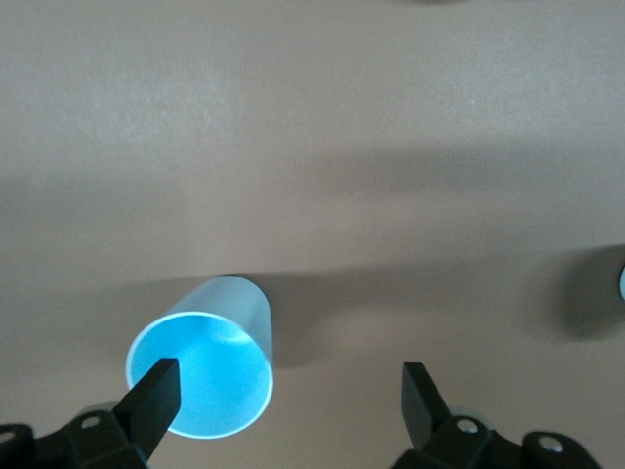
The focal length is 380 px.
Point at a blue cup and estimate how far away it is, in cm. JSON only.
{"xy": [205, 358], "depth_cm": 26.1}
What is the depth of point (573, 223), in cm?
27.2
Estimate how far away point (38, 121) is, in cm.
24.0
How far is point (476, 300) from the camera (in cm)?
28.5
